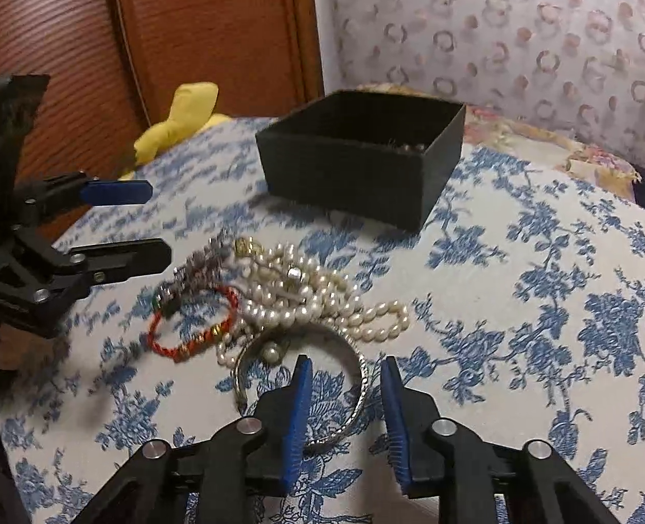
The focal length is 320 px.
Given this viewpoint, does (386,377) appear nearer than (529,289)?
Yes

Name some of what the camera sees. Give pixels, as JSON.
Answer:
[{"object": "red cord bracelet", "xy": [191, 325]}, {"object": "pearl necklace", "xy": [320, 296]}, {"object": "silver bangle", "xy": [348, 384]}]

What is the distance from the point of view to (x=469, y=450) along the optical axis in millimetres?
61

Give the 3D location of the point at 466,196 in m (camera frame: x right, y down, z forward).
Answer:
(0.111, -0.053, 0.226)

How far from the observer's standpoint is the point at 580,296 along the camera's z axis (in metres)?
0.145

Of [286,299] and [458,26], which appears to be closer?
[286,299]

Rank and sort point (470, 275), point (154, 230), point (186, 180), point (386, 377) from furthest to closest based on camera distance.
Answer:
point (186, 180) > point (154, 230) > point (470, 275) > point (386, 377)

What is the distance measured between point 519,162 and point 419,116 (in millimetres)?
110

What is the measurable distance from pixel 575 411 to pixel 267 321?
0.159m

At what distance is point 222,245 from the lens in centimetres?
22.0

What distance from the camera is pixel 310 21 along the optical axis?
5.599 feet

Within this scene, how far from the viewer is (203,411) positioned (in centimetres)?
13.4

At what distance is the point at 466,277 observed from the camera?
0.556ft

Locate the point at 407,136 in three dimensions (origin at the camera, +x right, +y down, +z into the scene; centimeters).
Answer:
(7.8, -12.0, 27.8)

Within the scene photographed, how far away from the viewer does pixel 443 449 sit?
0.211 ft

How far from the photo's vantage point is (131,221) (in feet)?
0.921

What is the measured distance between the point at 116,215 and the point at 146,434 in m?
0.264

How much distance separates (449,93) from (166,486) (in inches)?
87.05
